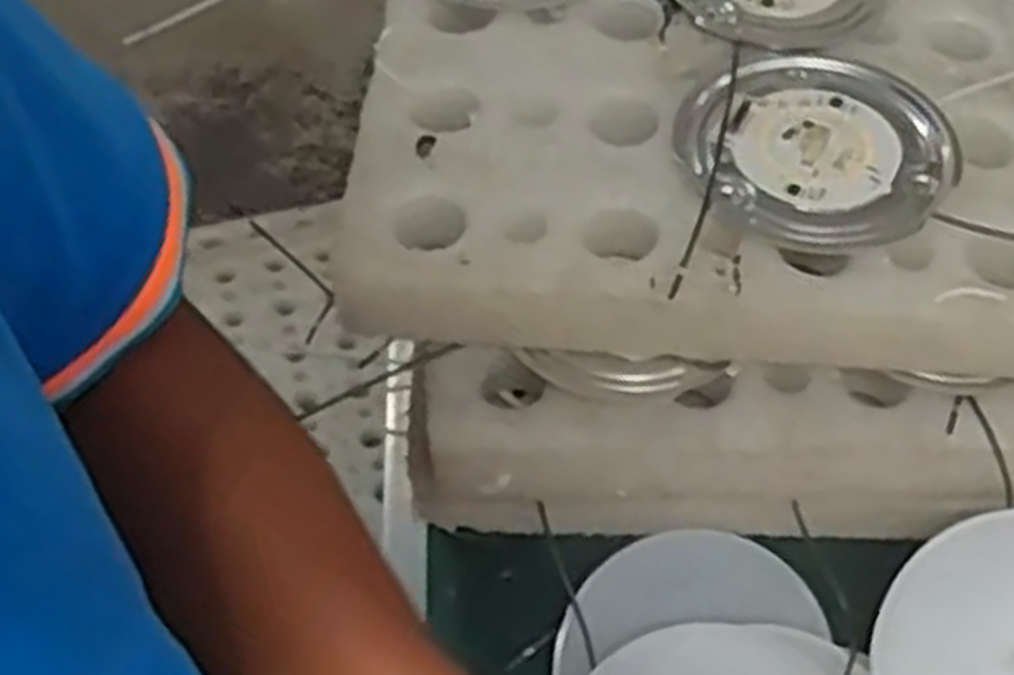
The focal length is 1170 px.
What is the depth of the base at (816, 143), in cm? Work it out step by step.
Edge pixels: (675, 154), (961, 155)
Real size ≈ 10.9 cm
Apparent size = sqrt((961 - 675)^2 + (155 - 154)^2) = 286 px
Distance = focal length * real size / apparent size = 1170 * 10.9 / 286 = 44.6 cm
